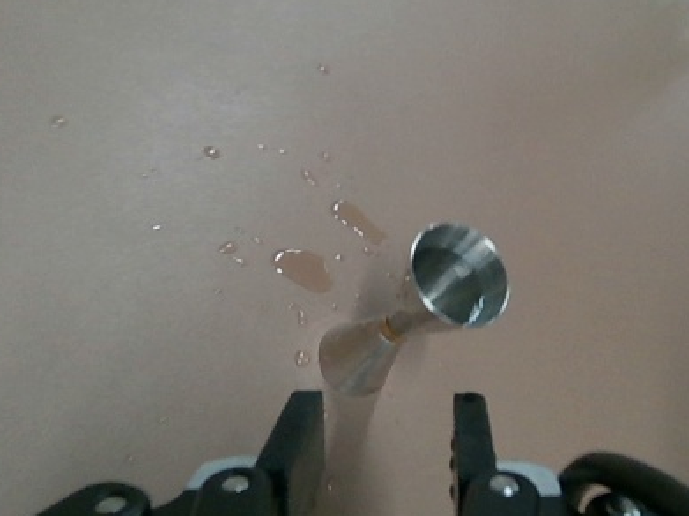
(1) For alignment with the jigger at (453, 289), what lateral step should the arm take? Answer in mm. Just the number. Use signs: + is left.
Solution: -20
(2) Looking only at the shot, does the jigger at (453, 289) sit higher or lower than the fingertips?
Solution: higher
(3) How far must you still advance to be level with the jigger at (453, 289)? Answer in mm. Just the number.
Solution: 139
